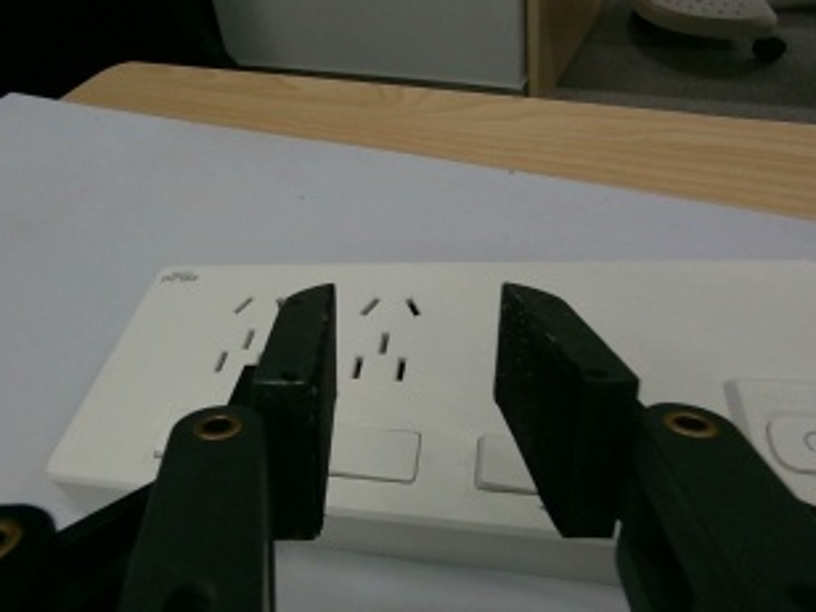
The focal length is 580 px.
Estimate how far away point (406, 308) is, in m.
0.177
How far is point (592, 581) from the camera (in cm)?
13.5
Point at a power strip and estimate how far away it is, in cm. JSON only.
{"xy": [732, 337], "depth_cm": 14.8}
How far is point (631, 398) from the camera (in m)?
0.072
